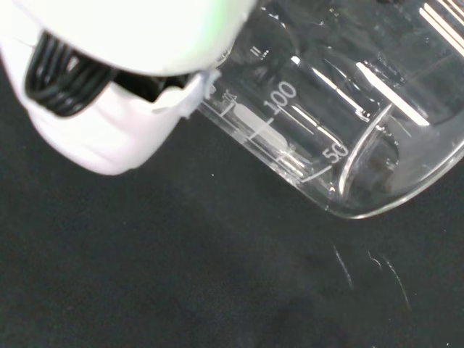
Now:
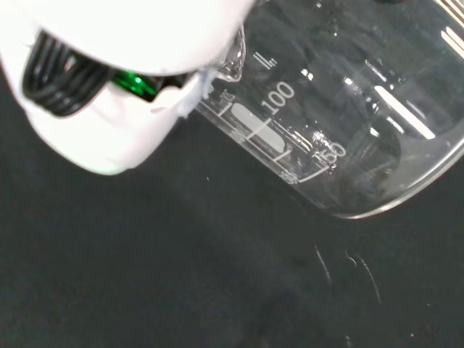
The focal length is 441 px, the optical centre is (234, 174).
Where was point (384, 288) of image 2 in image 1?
[414, 293]
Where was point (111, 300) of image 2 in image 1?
[108, 305]
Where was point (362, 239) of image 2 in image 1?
[386, 238]
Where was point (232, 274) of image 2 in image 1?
[241, 277]
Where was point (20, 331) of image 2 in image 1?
[10, 339]
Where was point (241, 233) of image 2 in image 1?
[250, 232]
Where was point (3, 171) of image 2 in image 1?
out of view
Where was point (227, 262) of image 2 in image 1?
[235, 264]
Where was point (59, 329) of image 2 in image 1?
[51, 337]
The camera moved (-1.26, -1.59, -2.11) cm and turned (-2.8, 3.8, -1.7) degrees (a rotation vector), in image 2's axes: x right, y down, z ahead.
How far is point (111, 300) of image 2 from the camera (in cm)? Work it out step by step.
Match in image 1: (108, 305)
Lens distortion: small
Corrected for the turn = (108, 305) rotated by (2.8, -3.8, 1.7) degrees = (74, 280)
Parallax in x = 74 - 111 = -37 px
Pixels from centre = 74 - 234 = -160 px
Depth = (focal length * move right - pixels from centre * move ahead) / parallax = (441 * (-1.26) - (-160) * (-2.11)) / (-37) = (-555.66 - 337.6) / (-37) = -893.26 / (-37) = 24.1 cm
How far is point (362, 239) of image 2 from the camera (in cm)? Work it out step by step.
Match in image 1: (386, 238)
Lens distortion: small
Corrected for the turn = (386, 238) rotated by (2.8, -3.8, 1.7) degrees = (352, 219)
Parallax in y = 219 - 239 = -20 px
Pixels from centre = 219 - 174 = 45 px
Depth = (focal length * move down - pixels from centre * move ahead) / parallax = (441 * (-1.59) - 45 * (-2.11)) / (-20) = (-701.19 - (-94.95)) / (-20) = -606.24 / (-20) = 30.3 cm
